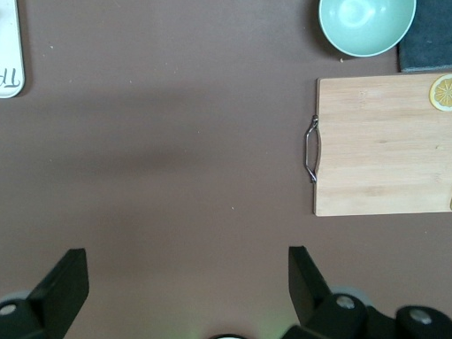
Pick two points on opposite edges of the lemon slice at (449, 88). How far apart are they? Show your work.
True size ≈ 5.7 cm
Edge pixels: (449, 74), (449, 111)
Size in the image = 111 - 74 = 37 px
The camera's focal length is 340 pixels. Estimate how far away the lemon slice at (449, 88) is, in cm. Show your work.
Depth = focal length · true size / size in the image = 340 · 5.7 / 37 = 52.4 cm
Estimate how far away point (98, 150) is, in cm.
57.8
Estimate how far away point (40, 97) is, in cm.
55.9
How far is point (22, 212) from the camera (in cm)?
60.6
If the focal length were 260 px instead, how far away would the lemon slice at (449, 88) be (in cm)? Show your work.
Depth = focal length · true size / size in the image = 260 · 5.7 / 37 = 40.1 cm
